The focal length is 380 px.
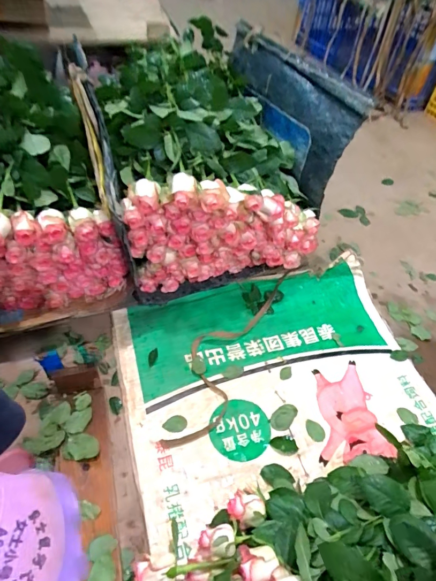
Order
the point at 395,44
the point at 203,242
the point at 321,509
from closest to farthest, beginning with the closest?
1. the point at 321,509
2. the point at 203,242
3. the point at 395,44

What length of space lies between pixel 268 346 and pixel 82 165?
0.521 meters

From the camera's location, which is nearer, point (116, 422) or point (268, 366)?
point (116, 422)

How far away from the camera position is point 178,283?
0.769 metres

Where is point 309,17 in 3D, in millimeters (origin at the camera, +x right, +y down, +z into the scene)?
(441, -1312, 1839)

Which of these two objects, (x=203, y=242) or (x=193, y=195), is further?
(x=203, y=242)

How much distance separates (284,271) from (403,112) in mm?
1142

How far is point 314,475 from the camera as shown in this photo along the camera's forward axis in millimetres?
651

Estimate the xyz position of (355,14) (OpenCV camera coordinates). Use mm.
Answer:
(568, -1144, 1586)

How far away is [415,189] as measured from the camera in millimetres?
1248

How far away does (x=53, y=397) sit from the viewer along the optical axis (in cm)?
70.1

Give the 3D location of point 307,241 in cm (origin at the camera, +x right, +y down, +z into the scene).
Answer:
(18.3, -10.1, 78.3)

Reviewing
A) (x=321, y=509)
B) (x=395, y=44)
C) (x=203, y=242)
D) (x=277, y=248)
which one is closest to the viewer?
(x=321, y=509)

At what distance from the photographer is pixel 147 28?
44.01 inches

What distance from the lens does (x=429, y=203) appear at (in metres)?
1.212

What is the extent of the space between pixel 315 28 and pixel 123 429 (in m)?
2.050

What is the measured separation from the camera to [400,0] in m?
1.340

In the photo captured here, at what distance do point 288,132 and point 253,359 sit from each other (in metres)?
0.493

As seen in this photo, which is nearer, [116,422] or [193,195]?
[193,195]

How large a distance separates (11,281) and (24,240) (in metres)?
0.098

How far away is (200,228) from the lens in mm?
657

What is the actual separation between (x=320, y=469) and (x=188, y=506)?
232 millimetres

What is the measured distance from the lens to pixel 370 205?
3.864 feet
